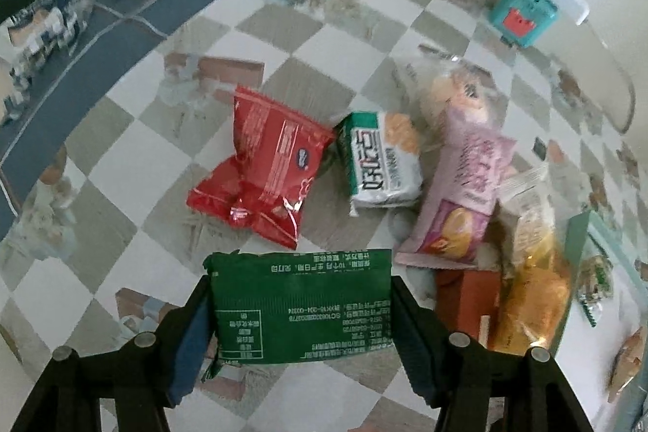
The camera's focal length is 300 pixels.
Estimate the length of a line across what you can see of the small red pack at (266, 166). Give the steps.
True span ≈ 8.2 cm
Opposite edges: (239, 227), (292, 110)
Apparent span = √((292 - 239)² + (227 - 110)²) = 128 px
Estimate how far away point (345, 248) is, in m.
0.193
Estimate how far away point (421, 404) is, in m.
0.163
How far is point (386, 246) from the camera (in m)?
0.196
